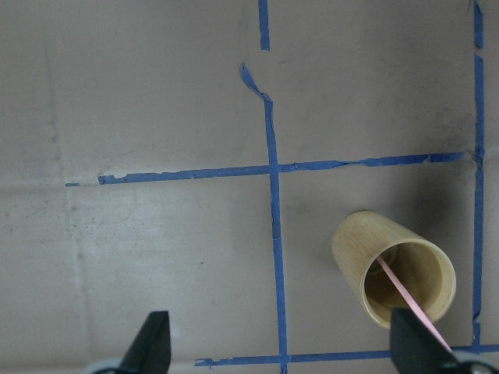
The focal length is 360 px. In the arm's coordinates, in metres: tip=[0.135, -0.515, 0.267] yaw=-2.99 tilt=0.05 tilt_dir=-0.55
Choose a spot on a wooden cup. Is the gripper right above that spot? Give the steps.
Wooden cup: at (366, 235)
Spot straight below the gripper: (270, 222)
Offset right in the picture ≈ 0.090 m
Offset up in the picture ≈ -0.001 m
Picture right, in the arm's axes = (cos(yaw), sin(yaw)) = (cos(-2.99), sin(-2.99)) = (-0.989, -0.151)
Picture up, in the arm's axes = (-sin(yaw), cos(yaw)) = (0.151, -0.989)
Move = offset right × picture right + offset up × picture up = 0.090 × (-0.989, -0.151) + (-0.001) × (0.151, -0.989) = (-0.089, -0.013) m
Target = tip + move = (0.135, -0.515) + (-0.089, -0.013) = (0.046, -0.528) m
Distance to move = √((-0.089)² + (-0.013)²) = 0.090 m
Lined up (within 0.02 m)? 0.090 ≥ 0.02, so no
